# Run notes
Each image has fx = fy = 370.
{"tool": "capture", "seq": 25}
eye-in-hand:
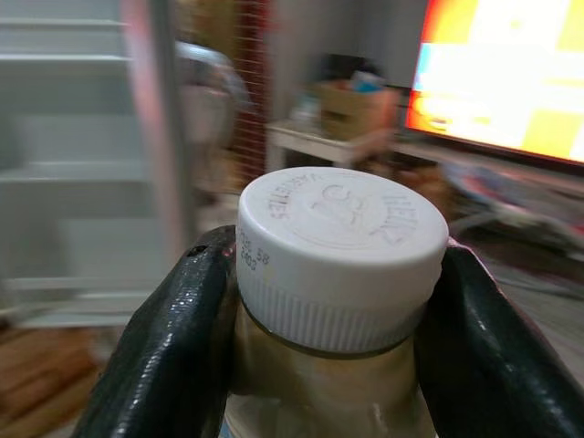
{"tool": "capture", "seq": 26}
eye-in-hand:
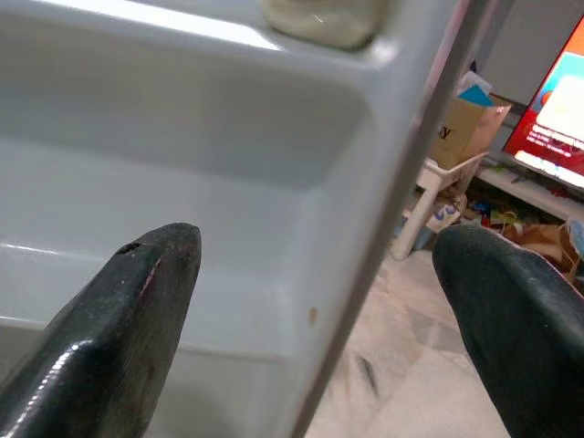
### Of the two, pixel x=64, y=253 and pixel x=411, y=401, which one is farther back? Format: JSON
{"answer": "pixel x=411, y=401"}

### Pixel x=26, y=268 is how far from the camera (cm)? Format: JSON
{"answer_cm": 25.2}

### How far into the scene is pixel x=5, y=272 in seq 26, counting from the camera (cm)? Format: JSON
{"answer_cm": 24.9}

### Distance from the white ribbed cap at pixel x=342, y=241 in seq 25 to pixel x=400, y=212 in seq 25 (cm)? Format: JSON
{"answer_cm": 1.7}

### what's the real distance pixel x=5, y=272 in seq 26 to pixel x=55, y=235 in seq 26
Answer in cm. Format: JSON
{"answer_cm": 4.5}

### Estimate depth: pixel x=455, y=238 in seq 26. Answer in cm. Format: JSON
{"answer_cm": 9.3}

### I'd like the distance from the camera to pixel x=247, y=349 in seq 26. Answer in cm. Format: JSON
{"answer_cm": 24.4}

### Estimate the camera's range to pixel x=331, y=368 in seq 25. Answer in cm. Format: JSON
{"answer_cm": 6.3}

